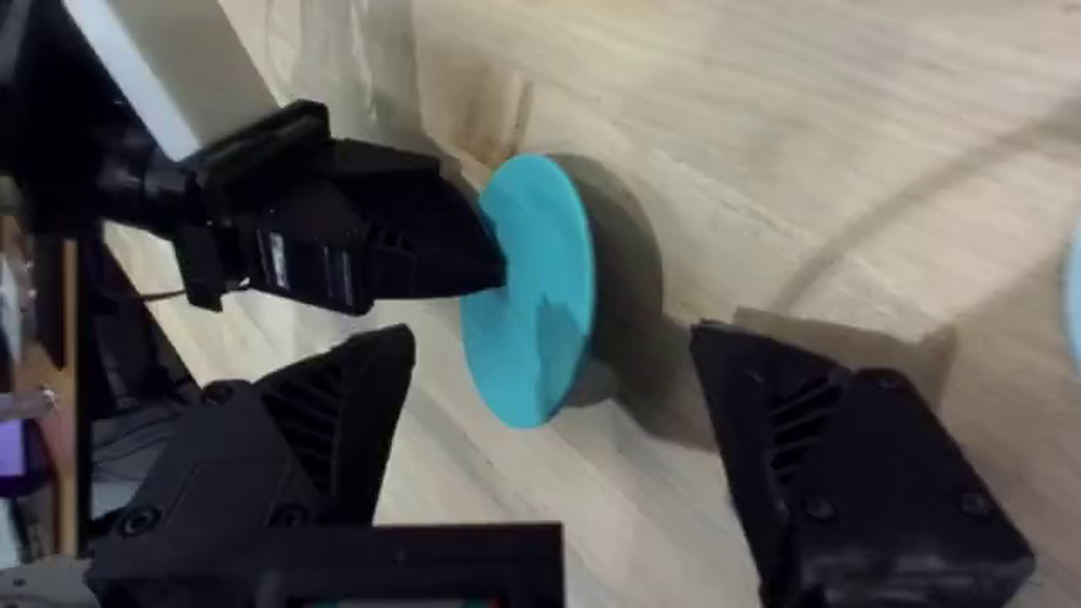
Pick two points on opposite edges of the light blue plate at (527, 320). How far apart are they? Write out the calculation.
Actual size ≈ 11.1 cm
Edge pixels: (528, 156), (528, 426)
Size in pixels = 426 − 156 = 270 px
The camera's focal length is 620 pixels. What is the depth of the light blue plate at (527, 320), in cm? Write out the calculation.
Distance = focal length × actual size ÷ size in pixels = 620 × 11.1 ÷ 270 = 25.5 cm
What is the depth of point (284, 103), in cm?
41.5
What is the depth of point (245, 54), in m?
0.28
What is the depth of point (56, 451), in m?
1.51
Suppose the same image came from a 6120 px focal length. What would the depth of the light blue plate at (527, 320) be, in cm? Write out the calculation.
Distance = focal length × actual size ÷ size in pixels = 6120 × 11.1 ÷ 270 = 251.6 cm
